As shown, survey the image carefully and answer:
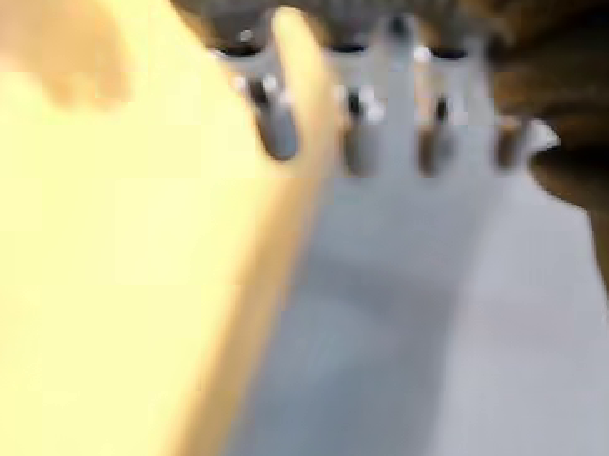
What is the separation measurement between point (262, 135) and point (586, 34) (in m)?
0.103

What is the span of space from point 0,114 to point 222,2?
0.312 ft

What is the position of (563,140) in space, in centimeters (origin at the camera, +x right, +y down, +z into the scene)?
(3.4, -1.1, 6.3)

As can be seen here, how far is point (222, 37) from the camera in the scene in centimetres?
11.1

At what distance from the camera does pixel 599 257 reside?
0.201 feet

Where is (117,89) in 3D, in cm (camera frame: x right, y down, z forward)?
(-6.5, -4.9, 19.7)

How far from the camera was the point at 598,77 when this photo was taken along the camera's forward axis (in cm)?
5.1

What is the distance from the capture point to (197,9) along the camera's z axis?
10.3 centimetres

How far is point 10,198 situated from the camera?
0.168m

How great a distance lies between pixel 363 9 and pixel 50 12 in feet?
0.385

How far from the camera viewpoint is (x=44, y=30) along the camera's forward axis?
173mm

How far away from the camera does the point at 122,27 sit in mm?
194

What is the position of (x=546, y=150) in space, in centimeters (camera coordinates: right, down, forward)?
(3.3, -1.0, 6.5)

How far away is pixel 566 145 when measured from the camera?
0.062 metres

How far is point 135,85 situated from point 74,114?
0.100 feet

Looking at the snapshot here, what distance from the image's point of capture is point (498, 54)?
6.6cm
